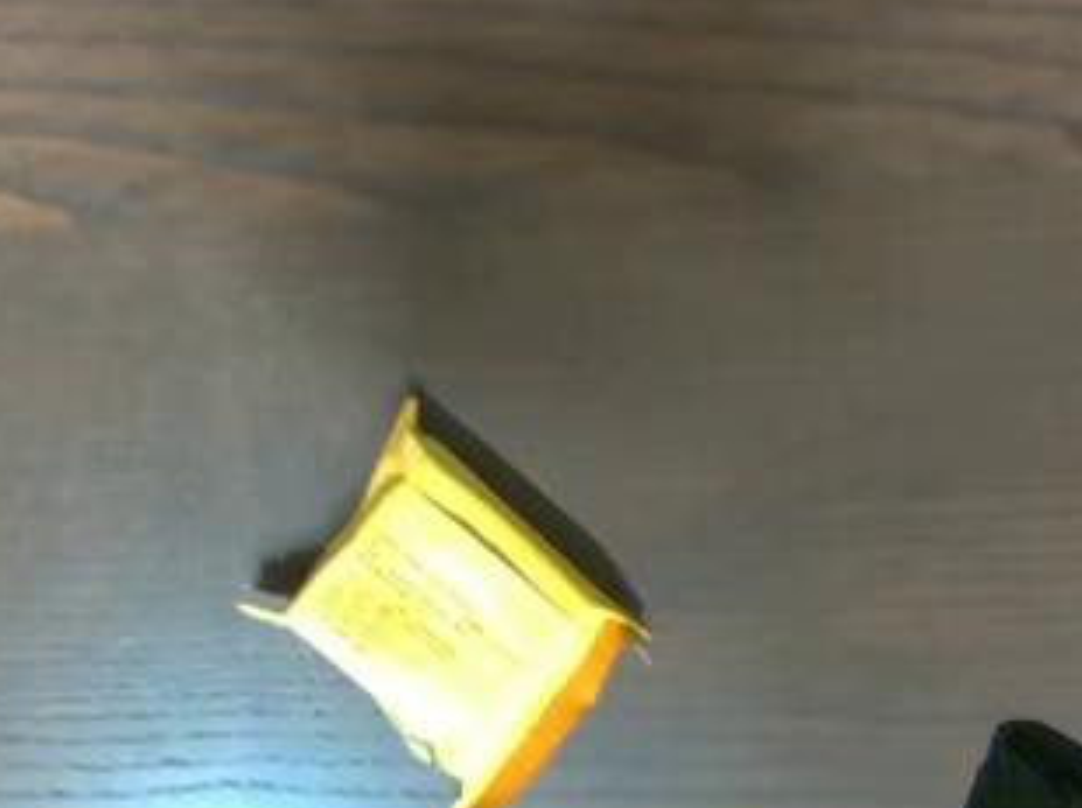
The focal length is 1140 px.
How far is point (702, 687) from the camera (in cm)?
26.1
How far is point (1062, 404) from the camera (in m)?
0.267
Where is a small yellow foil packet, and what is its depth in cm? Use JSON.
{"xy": [446, 610], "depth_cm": 23.6}
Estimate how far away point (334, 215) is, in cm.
27.2
